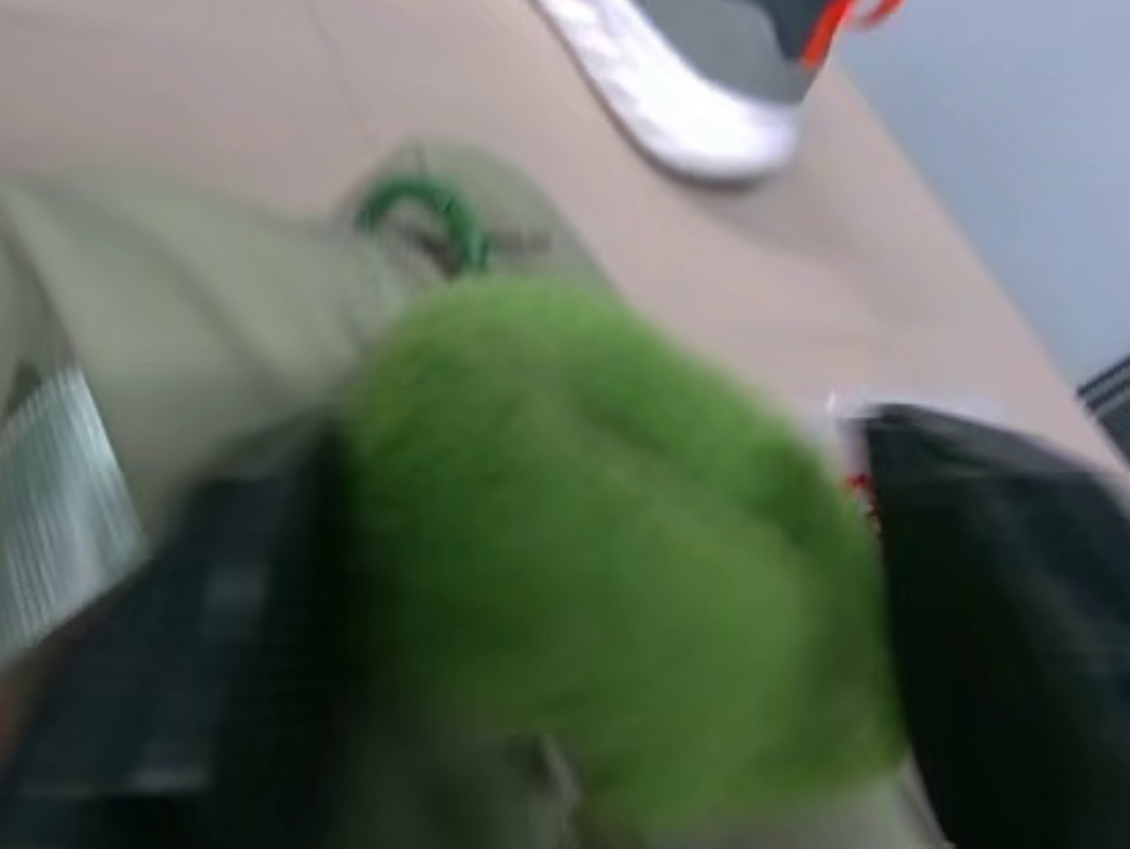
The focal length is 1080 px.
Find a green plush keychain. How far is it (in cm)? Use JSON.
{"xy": [599, 533], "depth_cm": 8.2}
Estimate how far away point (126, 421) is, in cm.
9.4
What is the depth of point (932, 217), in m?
0.618
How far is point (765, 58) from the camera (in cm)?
42.9
